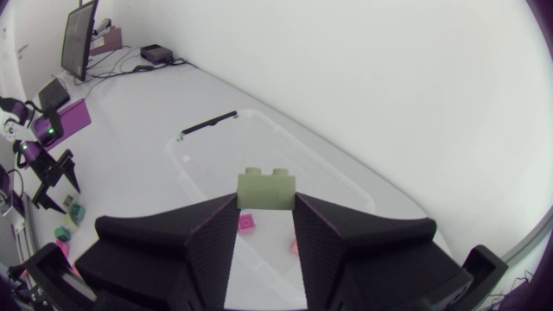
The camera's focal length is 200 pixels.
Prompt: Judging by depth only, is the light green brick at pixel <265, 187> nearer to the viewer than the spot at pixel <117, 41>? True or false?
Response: True

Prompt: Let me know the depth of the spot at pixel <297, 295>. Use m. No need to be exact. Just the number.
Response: 0.15

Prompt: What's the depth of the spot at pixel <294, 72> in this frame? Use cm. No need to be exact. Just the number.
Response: 61

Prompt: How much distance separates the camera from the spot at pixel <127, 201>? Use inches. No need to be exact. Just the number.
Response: 13

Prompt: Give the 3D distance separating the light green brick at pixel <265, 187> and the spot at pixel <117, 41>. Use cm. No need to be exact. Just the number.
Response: 237

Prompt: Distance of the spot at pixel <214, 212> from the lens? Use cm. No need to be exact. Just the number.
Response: 6

